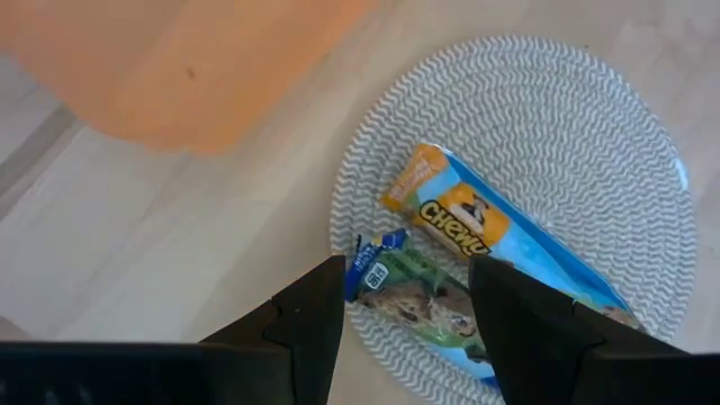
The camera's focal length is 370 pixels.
### Estimate the true distance between point (133,38) and point (458,198). Tell me briefly.
Just about 17.0 cm.

### Looking at this photo, is point (474,276) or point (458,198) farther from where the picture was taken? Tell me briefly.
Probably point (458,198).

### Point (29,138) — depth? Tell me briefly.
About 16.3 cm from the camera.

### Distance of point (403,187) from the lens? Tell me briefly.
Somewhere near 16.9 cm.

### I want to know how far point (133,38) is from the camera. Tell me briefly.
The depth is 17.2 cm.

### What distance separates point (403,187) from point (411,385)? Tell me briefly.
Somewhere around 9.8 cm.

